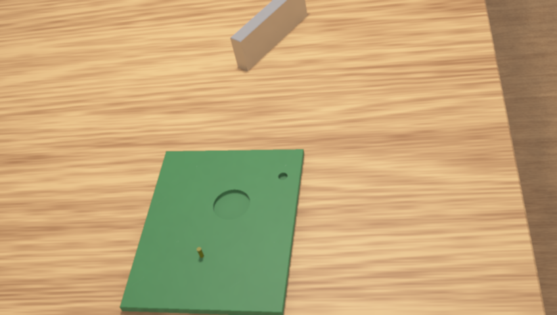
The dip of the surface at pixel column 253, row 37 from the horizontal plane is 90 deg.
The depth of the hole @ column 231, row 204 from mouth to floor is 5 millimetres.
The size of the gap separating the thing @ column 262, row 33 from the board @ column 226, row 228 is 151 millimetres.
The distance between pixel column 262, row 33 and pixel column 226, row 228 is 303 millimetres.
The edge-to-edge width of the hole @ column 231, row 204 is 43 millimetres.
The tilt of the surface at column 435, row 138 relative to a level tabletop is 0 deg.
